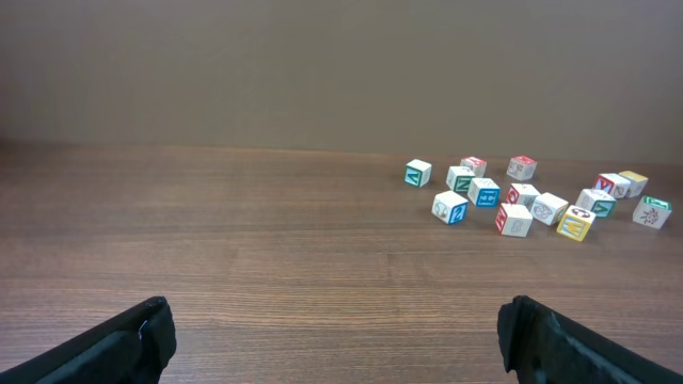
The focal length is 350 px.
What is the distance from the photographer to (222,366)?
0.858ft

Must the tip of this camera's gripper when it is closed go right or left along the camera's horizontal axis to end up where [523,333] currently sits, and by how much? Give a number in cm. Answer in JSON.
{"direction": "right", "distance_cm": 4.7}

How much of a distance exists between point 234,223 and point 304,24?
1.047ft

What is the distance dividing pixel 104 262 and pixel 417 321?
31.5cm

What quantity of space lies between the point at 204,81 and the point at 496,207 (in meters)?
0.49

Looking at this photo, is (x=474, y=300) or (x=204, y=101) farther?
(x=204, y=101)

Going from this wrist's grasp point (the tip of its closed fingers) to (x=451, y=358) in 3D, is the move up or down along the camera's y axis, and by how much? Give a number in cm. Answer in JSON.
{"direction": "down", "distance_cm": 10.0}

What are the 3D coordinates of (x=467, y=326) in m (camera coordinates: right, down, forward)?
(0.112, 0.119, 0.306)

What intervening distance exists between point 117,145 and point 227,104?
0.681ft

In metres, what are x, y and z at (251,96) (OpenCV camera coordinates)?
(-0.151, -0.161, 0.577)

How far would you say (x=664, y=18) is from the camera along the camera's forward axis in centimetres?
52.9

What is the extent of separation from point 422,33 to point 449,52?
5.6cm

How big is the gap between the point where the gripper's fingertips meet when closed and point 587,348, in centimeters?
5.6

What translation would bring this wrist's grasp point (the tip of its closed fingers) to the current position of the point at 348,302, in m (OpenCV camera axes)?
(0.007, 0.068, 0.228)

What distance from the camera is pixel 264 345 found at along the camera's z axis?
280mm

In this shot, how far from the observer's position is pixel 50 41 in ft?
1.73

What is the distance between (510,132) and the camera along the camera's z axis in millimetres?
624

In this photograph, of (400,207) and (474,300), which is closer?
(474,300)

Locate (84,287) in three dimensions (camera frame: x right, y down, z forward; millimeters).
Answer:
(-240, 88, 320)

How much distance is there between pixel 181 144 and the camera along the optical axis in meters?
0.61

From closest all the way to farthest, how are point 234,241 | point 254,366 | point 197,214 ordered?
1. point 254,366
2. point 234,241
3. point 197,214

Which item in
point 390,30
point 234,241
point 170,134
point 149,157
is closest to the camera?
point 234,241

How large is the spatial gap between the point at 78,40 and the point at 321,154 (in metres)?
0.41

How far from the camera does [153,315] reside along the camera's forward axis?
0.281 feet

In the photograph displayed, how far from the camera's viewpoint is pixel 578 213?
0.43 m

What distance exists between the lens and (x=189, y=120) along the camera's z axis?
594 mm

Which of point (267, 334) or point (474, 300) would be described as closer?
point (267, 334)
